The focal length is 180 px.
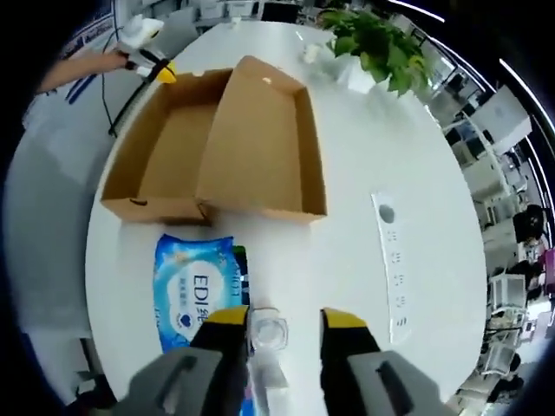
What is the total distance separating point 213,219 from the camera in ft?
0.83

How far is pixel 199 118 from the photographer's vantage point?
30.3cm

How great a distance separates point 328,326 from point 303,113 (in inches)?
13.77

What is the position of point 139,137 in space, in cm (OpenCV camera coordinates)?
(-24.3, -14.3, 20.6)

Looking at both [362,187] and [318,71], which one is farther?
[318,71]

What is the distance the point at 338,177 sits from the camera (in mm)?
318

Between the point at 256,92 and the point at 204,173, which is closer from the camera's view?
the point at 204,173

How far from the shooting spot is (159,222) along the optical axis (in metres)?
0.23

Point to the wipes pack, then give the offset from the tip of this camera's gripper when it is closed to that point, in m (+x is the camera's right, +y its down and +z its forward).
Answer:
[192,295], offset (-0.122, 0.031, 0.059)

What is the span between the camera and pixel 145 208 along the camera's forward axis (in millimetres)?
176

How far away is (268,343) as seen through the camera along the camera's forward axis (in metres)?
0.12

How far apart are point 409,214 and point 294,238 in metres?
0.27

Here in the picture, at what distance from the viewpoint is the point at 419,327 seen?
0.847 feet

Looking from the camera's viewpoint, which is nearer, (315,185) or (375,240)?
(315,185)

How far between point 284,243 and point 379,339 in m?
0.24

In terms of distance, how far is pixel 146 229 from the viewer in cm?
22.8

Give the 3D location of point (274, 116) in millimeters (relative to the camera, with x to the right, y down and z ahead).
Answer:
(-19, -186, 280)

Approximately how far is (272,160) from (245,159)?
0.05 m
